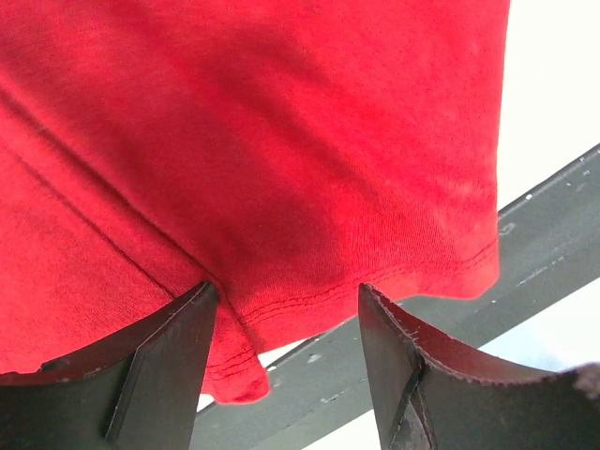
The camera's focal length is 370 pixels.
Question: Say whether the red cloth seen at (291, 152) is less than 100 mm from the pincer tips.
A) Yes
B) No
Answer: A

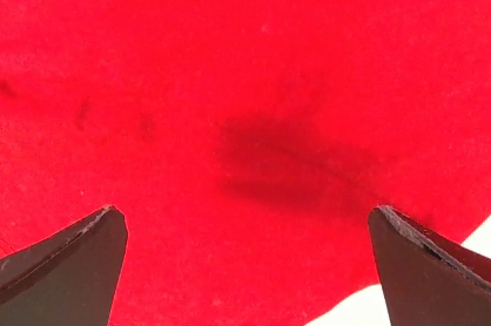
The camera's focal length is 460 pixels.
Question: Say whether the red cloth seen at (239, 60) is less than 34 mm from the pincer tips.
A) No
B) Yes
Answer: A

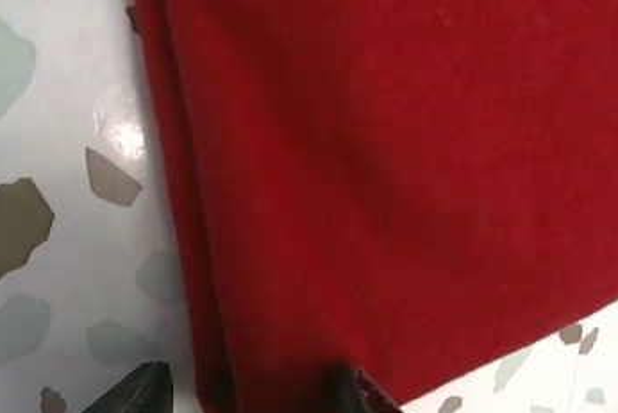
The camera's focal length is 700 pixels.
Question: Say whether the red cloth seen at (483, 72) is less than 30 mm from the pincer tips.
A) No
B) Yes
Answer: A

